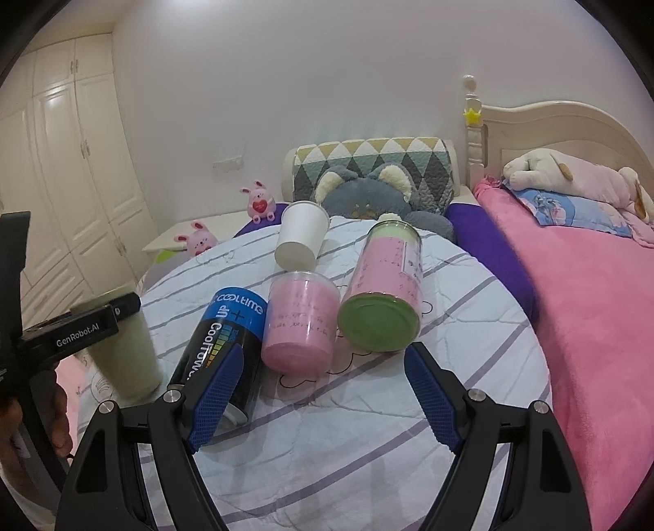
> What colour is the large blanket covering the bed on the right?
The blanket is pink.
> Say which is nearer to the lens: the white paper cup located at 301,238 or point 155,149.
The white paper cup located at 301,238
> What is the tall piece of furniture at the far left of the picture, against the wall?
A white wardrobe
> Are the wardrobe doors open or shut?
The wardrobe doors are shut.
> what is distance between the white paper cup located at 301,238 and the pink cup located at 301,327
154 mm
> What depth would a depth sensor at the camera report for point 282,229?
335 mm
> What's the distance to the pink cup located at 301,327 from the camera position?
179 mm
